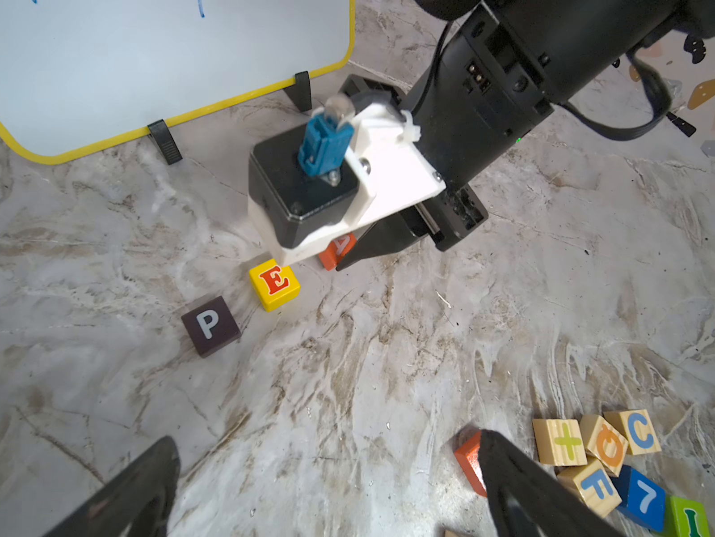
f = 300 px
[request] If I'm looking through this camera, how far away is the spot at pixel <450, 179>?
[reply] 16.7cm
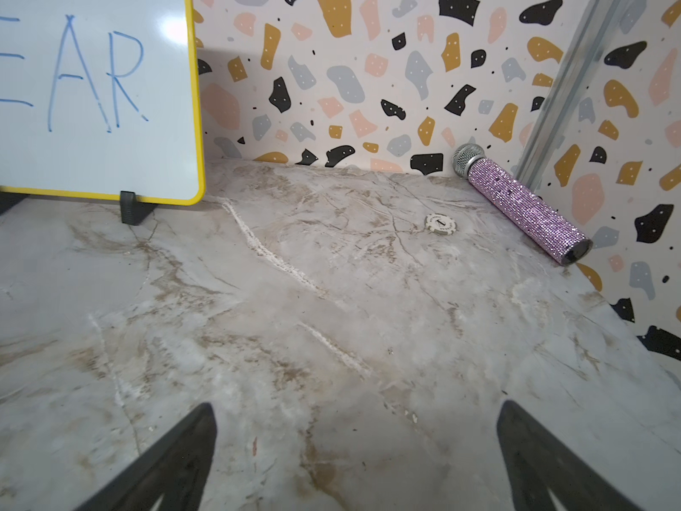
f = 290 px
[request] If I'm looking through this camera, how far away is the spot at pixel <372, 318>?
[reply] 24.2cm
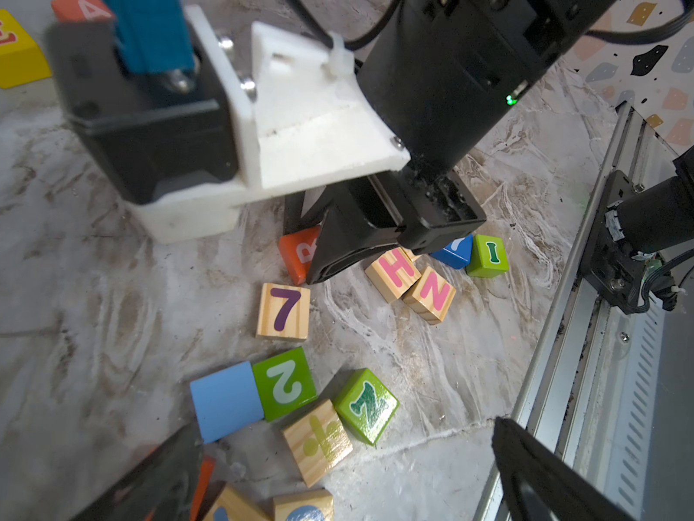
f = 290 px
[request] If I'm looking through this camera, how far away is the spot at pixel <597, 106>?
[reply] 46.4cm
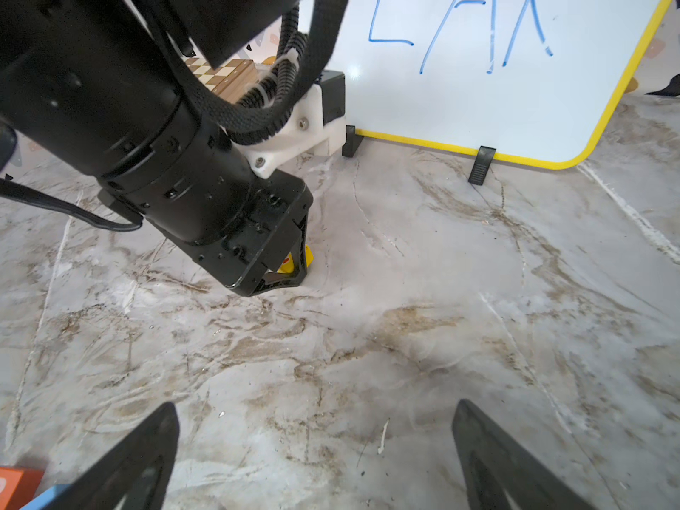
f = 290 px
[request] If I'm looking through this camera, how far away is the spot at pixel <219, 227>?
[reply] 14.2cm
